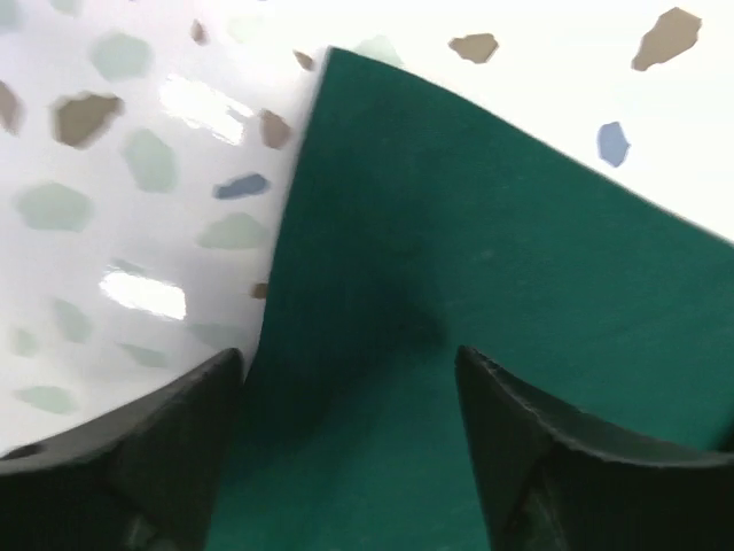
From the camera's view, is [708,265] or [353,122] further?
[708,265]

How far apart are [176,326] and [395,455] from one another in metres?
0.09

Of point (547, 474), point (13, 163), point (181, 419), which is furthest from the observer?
point (13, 163)

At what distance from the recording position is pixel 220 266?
142mm

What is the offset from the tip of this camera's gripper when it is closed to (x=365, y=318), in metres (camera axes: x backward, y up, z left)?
(-0.005, 0.011, -0.005)

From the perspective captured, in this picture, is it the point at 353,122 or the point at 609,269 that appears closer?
the point at 353,122

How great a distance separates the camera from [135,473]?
3.10 inches

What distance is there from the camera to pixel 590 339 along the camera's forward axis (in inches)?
6.70

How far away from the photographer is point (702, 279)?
6.72 inches

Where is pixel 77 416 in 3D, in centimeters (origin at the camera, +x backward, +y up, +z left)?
(-14.8, -4.6, 9.9)

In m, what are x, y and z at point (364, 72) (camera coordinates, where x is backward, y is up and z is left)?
(-0.131, 0.061, 0.003)

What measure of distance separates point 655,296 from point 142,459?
0.578ft

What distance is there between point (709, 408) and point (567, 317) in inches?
3.41

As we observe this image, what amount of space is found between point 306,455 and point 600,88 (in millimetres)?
162

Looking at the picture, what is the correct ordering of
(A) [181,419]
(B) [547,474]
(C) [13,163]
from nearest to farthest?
(B) [547,474], (A) [181,419], (C) [13,163]

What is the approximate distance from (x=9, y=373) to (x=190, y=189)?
0.08 m

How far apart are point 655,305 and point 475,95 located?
107 millimetres

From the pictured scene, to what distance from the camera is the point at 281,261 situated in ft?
0.47

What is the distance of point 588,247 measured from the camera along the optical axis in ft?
0.52

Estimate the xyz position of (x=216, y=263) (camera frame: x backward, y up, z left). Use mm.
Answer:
(-141, 5, 50)

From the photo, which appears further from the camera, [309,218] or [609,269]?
[609,269]

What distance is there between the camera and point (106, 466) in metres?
0.07

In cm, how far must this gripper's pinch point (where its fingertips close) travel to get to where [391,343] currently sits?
1.7

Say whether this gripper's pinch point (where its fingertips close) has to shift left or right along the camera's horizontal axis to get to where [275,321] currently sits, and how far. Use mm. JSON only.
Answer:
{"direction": "left", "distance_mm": 25}

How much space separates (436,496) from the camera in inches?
7.06

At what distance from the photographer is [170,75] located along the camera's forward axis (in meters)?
0.12

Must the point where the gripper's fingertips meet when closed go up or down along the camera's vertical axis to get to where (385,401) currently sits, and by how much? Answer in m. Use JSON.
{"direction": "down", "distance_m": 0.020}
